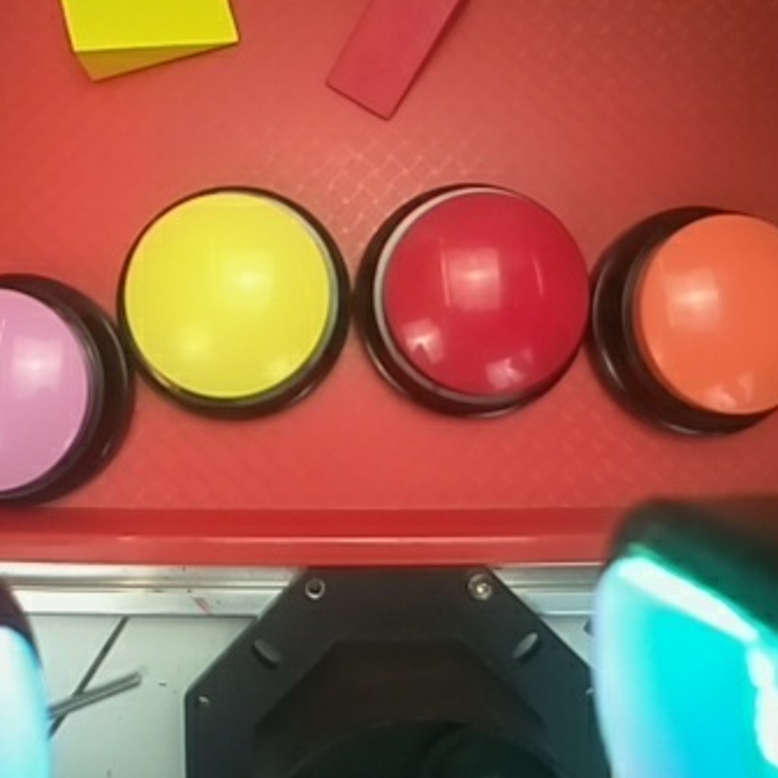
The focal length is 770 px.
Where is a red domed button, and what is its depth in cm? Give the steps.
Location: (482, 295)
Edge pixels: (371, 301), (589, 301)
Apparent size = 589 - 371 = 218 px
Physical size ≈ 7.6 cm
Distance from the camera = focal length × physical size / apparent size = 770 × 7.6 / 218 = 26.8 cm
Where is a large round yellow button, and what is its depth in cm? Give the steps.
Location: (230, 295)
Edge pixels: (119, 303), (346, 303)
Apparent size = 346 - 119 = 227 px
Physical size ≈ 7.9 cm
Distance from the camera = focal length × physical size / apparent size = 770 × 7.9 / 227 = 26.8 cm
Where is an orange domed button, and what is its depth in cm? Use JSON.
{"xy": [730, 313], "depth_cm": 26.7}
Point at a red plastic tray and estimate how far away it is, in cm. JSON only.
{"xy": [318, 533], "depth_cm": 28.0}
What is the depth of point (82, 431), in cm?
25.9
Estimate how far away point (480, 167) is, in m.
0.301
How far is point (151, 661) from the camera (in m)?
0.292
